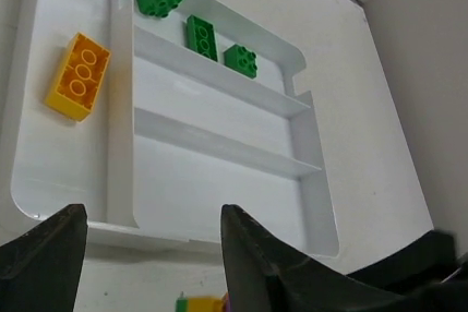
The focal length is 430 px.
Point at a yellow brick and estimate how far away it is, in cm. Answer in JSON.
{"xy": [72, 94], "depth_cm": 31.8}
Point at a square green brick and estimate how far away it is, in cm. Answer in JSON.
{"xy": [240, 57], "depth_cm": 47.5}
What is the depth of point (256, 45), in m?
0.521
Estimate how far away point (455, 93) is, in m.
0.742
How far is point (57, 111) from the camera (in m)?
0.328
